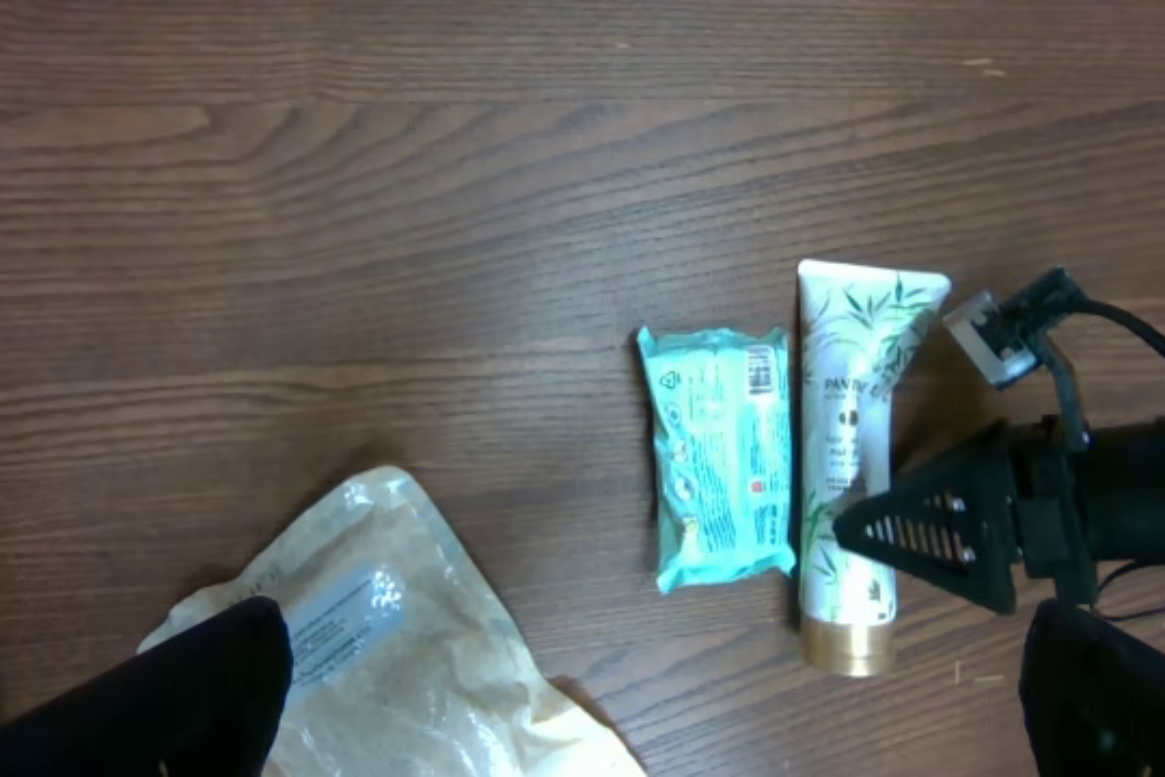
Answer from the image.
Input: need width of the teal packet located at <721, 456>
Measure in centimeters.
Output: approx. 7.0 cm
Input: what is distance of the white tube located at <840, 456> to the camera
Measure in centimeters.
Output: approx. 34.6 cm
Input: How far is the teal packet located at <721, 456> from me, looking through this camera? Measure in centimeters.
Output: approx. 35.0 cm
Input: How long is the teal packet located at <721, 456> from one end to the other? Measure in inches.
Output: approx. 5.0 in
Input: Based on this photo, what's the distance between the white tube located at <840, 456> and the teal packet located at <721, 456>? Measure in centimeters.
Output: approx. 5.8 cm
